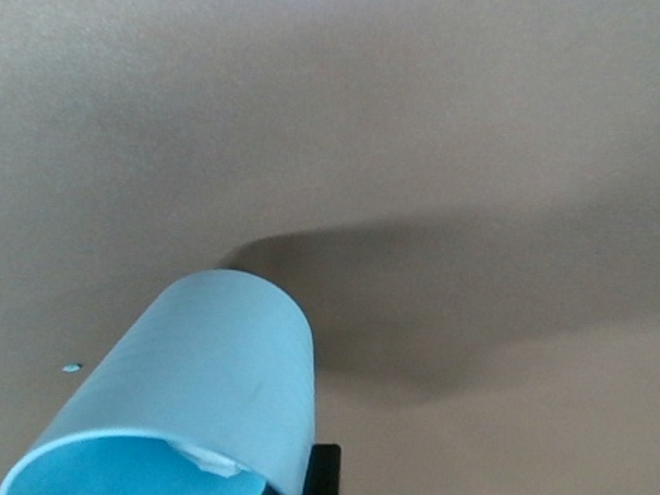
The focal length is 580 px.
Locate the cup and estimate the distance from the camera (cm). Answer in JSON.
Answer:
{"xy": [186, 395], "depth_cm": 13.4}

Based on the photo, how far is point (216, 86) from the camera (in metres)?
0.186

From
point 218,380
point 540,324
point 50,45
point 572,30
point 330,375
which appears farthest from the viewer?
point 330,375

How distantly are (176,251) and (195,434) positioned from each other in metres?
0.104

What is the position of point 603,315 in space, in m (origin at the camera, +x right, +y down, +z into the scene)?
(0.098, 0.024, 0.203)

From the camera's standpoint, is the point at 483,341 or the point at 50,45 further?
the point at 483,341

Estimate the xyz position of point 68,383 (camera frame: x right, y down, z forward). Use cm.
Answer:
(-11.5, 6.0, 25.5)

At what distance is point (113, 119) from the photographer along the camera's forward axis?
19.6 cm

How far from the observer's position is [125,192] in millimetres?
208

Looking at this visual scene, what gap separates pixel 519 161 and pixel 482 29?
0.138 ft

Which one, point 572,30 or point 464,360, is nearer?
point 572,30

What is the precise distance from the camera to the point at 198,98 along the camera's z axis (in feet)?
0.619

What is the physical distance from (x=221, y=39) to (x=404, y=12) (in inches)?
2.20

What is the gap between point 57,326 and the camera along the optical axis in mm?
241

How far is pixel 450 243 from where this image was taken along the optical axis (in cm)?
19.9

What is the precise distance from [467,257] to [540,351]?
4.9cm

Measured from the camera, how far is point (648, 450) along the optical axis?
8.96 inches

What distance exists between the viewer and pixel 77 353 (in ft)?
0.808
